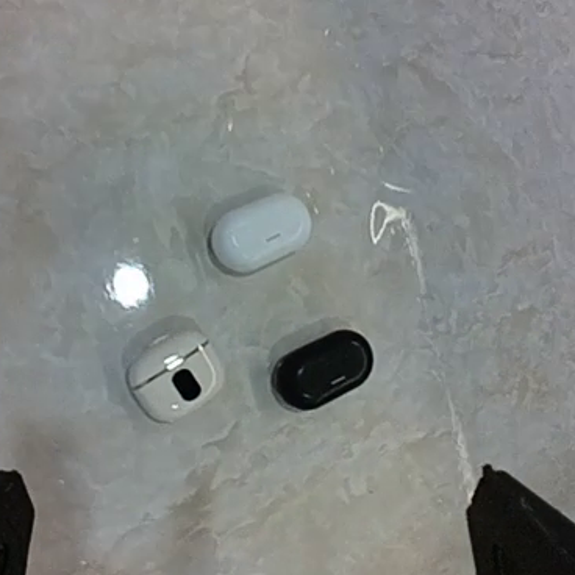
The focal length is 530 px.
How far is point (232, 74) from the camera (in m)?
0.374
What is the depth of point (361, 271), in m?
0.366
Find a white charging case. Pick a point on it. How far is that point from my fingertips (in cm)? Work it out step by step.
Where the fingertips would meet: at (249, 512), depth ≈ 9.3 cm
White charging case: at (267, 228), depth ≈ 33.0 cm
Ahead = object depth - fingertip depth = 33.0 - 9.3 = 23.7 cm
Right of the fingertips ≈ 1.2 cm
Down from the fingertips ≈ -5.7 cm
Distance = √(ahead² + right² + down²) = √(23.7² + 1.2² + (-5.7)²) = 24.4 cm
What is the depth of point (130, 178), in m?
0.335
